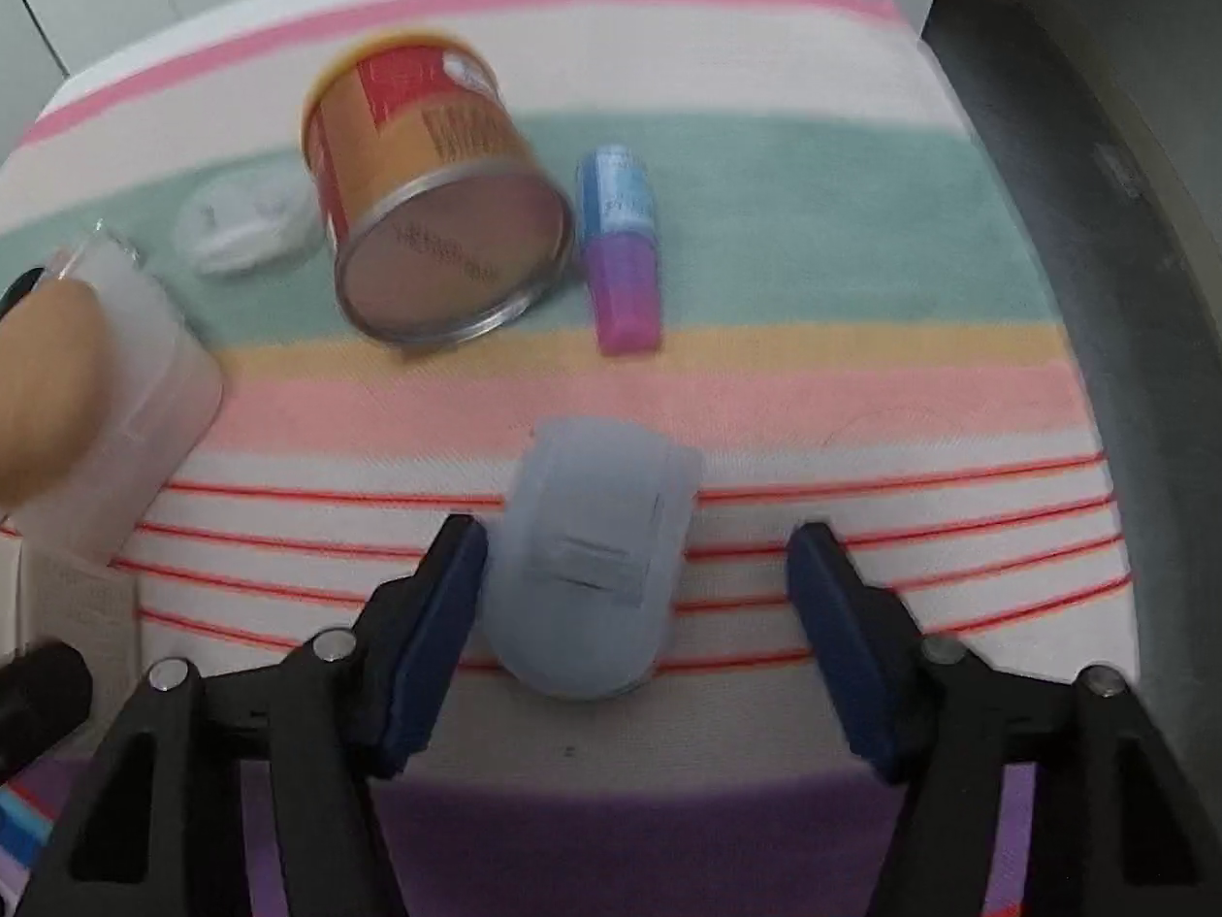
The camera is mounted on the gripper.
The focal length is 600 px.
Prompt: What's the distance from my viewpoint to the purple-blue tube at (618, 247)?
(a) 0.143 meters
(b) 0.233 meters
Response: a

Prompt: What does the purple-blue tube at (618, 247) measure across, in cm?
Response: 1.9 centimeters

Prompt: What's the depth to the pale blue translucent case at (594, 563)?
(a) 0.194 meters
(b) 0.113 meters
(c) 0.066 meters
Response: b

